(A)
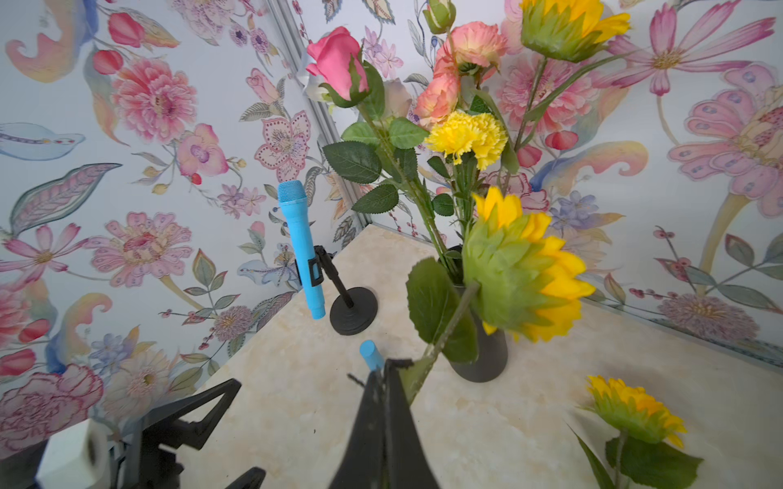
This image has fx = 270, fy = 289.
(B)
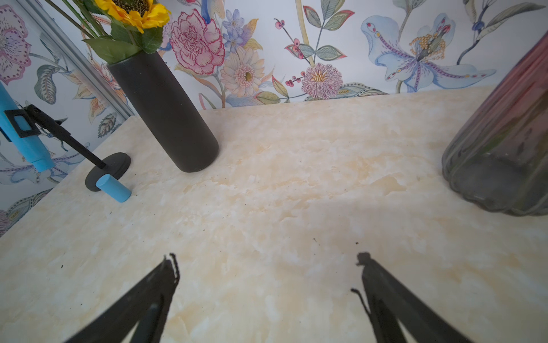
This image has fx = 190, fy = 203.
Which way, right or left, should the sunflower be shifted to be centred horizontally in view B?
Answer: right
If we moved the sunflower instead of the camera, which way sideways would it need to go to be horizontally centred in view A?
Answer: left
